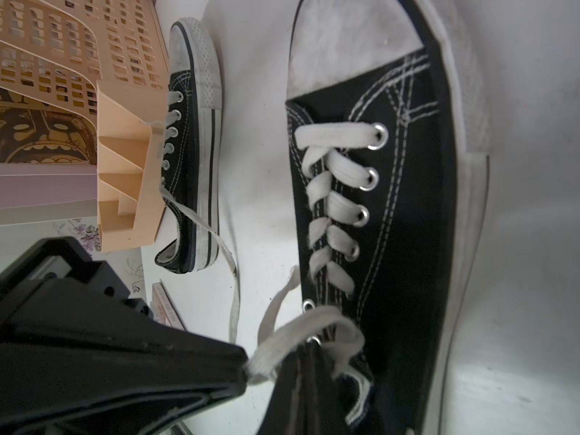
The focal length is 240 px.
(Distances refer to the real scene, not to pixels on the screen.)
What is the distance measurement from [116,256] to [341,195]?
80.5cm

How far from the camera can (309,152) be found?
109 millimetres

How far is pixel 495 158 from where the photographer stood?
90mm

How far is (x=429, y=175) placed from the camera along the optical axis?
0.086m

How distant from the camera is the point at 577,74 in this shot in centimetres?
7.4

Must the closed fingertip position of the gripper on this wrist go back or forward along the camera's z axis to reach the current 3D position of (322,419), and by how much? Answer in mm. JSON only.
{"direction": "back", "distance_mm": 38}

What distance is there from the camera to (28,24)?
0.378 metres

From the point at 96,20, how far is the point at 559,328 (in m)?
0.551

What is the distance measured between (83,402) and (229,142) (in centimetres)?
21.6

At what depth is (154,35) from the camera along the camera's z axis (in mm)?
404

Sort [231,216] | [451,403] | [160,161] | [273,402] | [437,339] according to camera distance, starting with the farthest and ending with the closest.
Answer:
1. [160,161]
2. [231,216]
3. [451,403]
4. [437,339]
5. [273,402]

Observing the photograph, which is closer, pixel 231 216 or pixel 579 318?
pixel 579 318

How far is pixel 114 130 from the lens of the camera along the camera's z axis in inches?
13.93

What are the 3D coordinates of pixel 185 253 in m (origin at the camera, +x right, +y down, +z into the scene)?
(-0.117, 0.038, 0.281)

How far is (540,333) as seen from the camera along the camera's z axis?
0.283 ft

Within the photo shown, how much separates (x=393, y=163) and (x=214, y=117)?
211 mm

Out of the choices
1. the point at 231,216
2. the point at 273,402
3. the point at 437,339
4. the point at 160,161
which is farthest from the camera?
the point at 160,161

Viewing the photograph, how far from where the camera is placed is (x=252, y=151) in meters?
0.222

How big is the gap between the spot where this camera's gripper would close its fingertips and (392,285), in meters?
0.046

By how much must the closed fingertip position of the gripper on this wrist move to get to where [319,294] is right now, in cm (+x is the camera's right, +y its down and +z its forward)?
(1.0, -1.9, 1.1)

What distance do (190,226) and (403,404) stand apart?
0.235 meters

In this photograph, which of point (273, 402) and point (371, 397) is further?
point (371, 397)

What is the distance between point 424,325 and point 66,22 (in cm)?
62.8

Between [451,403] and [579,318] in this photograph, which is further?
[451,403]

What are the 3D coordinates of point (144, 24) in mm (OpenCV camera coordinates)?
(-240, -296, 408)

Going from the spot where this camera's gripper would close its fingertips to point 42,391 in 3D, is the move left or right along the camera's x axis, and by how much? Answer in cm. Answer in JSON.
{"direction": "left", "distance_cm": 8.2}

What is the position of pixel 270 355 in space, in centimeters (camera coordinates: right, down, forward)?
(-0.7, 4.6, 8.8)
